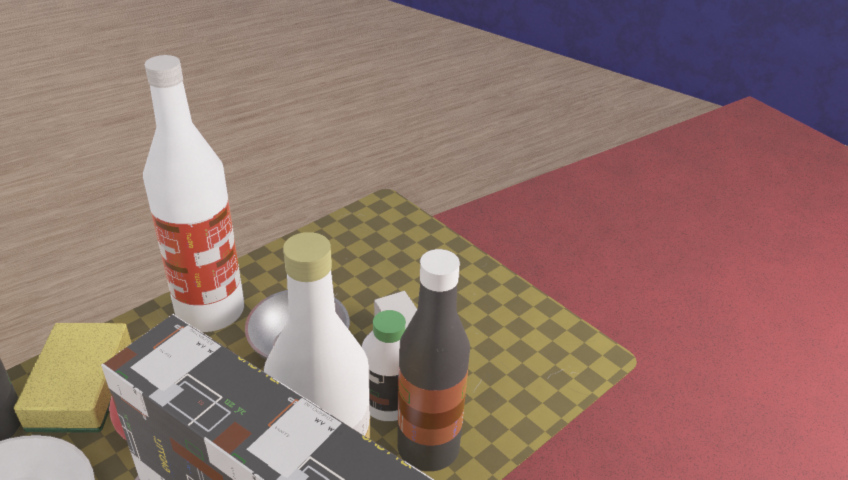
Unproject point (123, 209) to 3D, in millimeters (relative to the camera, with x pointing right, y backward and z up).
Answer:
(-868, -2240, 88)

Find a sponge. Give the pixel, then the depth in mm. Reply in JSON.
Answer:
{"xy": [71, 379], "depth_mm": 744}

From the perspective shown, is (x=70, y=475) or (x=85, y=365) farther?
(x=85, y=365)

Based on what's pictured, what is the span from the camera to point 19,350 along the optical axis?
5.940 ft

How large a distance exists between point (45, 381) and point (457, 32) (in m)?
2.760

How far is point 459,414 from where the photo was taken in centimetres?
68.7

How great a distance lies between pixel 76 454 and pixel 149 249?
1486 mm

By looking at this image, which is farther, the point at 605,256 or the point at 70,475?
the point at 605,256

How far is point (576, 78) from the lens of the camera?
2.973 m

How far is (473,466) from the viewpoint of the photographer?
0.725m

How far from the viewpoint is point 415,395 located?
2.155ft

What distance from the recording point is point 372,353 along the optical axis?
0.716m

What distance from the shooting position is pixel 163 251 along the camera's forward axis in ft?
2.587

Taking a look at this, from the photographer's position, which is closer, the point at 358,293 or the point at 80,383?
the point at 80,383

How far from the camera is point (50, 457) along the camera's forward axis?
701 millimetres

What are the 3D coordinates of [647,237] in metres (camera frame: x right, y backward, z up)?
(0.290, -1.005, 0.003)

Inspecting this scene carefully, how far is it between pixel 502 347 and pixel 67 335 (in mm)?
452

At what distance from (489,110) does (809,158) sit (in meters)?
1.663
